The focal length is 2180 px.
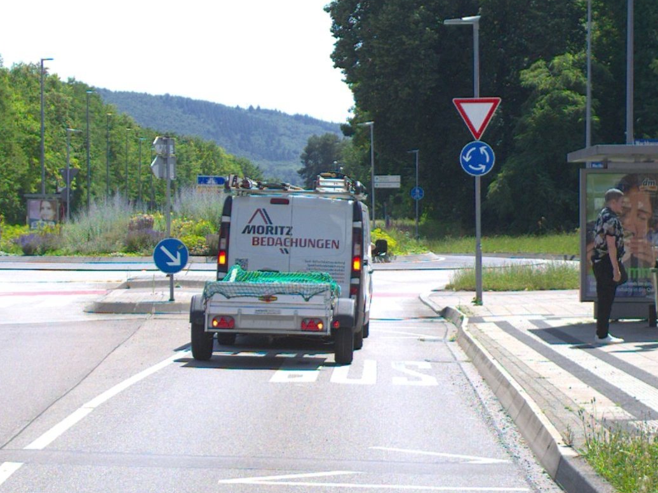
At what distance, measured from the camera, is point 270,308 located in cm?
2310

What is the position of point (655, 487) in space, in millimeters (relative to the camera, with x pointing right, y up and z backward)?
(1719, -1260, -11454)

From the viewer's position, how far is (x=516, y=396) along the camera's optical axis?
19704 mm

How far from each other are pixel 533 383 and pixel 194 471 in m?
6.91

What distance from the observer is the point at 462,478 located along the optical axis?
13.8 m

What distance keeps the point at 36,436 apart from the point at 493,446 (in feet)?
10.8

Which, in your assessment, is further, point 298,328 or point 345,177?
point 345,177

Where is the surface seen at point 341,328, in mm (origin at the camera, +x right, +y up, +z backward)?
(134, -867, -23168)

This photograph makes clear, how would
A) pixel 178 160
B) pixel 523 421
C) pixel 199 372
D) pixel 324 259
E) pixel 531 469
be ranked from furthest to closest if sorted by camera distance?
pixel 178 160, pixel 324 259, pixel 199 372, pixel 523 421, pixel 531 469

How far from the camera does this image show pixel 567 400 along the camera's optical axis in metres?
18.2

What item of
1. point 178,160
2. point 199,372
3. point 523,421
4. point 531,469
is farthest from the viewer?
point 178,160

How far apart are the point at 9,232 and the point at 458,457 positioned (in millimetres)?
50334

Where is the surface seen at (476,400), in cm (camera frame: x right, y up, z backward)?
(137, -143, -2034)

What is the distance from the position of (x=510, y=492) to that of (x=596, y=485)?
3.09ft

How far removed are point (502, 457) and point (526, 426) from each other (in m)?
2.38

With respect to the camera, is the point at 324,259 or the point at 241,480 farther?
the point at 324,259

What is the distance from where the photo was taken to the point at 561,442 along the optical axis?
14.9m

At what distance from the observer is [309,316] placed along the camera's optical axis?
23090 mm

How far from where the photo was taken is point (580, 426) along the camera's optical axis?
15.6 meters

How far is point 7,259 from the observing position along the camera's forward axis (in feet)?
194

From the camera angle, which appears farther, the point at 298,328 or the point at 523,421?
the point at 298,328

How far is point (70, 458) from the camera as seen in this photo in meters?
14.2

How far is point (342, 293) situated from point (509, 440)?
22.4 feet
